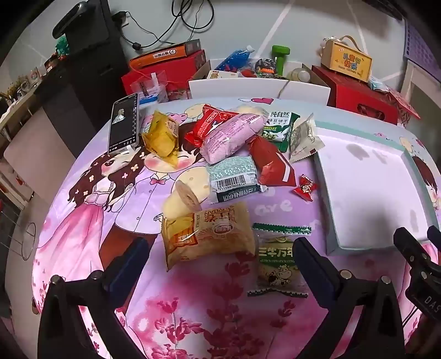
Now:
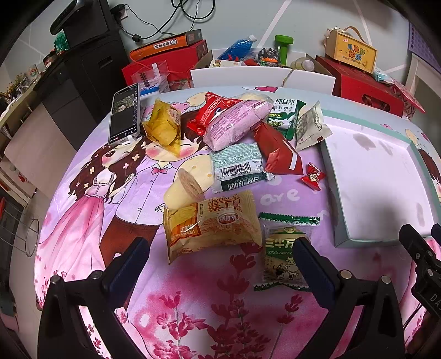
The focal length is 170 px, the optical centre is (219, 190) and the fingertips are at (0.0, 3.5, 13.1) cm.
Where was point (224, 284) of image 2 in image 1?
[219, 290]
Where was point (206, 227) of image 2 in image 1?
[202, 237]
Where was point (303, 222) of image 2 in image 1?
[295, 232]
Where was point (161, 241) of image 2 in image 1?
[159, 249]
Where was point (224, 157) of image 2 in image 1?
[220, 170]
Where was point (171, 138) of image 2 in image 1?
[169, 150]
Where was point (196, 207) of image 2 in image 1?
[193, 218]
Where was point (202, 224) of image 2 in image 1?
[199, 234]
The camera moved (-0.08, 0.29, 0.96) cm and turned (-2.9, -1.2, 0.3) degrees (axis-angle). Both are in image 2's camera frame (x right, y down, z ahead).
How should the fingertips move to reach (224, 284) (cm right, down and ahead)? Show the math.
In image 1: (219, 290)
Lens distortion: too large to triangulate
Depth by eye ~ 14.7 cm
Right of the camera ~ 0.4 cm
Down from the camera ~ 9.1 cm
From the fingertips = (right, down, depth) - fingertips = (0.4, 9.1, 14.7) - (0.0, 3.5, 13.1) = (0.4, 5.6, 1.6) cm
Between the fingers? no
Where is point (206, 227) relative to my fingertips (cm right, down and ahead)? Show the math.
In image 1: (202, 237)
Lens distortion: small
With the camera's turn undone = (202, 237) rotated by (2.9, 1.2, -0.3) degrees = (206, 228)
Parallax in y = 228 - 227 = 1 px, too small to triangulate
Depth by eye ~ 14.4 cm
Right of the camera = (x - centre x) * depth / focal length = (206 - 219) * 14.4 / 170 = -1.1 cm
Down from the camera = (y - centre y) * depth / focal length = (227 - 190) * 14.4 / 170 = 3.1 cm
From the fingertips = (right, down, depth) - fingertips = (-1.1, 3.1, 14.4) - (0.0, 3.5, 13.1) = (-1.1, -0.4, 1.3) cm
Between the fingers? maybe
